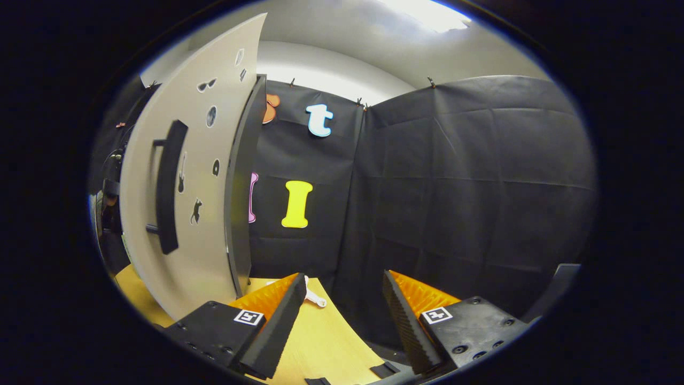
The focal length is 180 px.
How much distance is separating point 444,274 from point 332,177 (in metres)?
0.881

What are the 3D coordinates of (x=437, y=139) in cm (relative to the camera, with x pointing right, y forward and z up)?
(44.5, 68.1, 30.4)

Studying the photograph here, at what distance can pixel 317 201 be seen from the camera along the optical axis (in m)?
1.036

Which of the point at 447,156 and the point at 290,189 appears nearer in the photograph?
the point at 447,156

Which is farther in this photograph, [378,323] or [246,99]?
[378,323]

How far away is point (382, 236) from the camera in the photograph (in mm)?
898

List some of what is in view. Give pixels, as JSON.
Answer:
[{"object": "yellow tabletop", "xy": [320, 343]}]

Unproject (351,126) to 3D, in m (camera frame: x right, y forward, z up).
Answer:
(0.063, 1.109, 0.553)

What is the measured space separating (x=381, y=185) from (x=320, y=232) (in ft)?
1.662

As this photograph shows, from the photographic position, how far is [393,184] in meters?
0.883

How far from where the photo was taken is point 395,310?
0.095m

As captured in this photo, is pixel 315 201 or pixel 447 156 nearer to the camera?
pixel 447 156

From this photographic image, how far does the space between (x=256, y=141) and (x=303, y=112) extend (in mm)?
495

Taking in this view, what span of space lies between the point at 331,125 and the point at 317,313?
115.7 centimetres

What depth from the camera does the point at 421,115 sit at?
74.5 centimetres

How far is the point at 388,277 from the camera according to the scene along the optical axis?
13.1 centimetres

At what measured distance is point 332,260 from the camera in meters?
1.127

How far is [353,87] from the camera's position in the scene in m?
1.119
